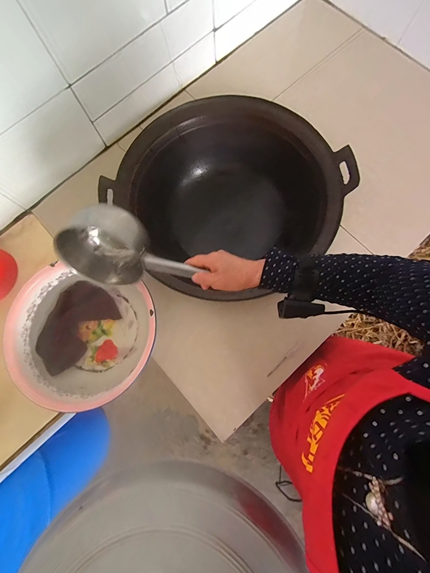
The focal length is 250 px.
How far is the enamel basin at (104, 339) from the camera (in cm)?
58.8
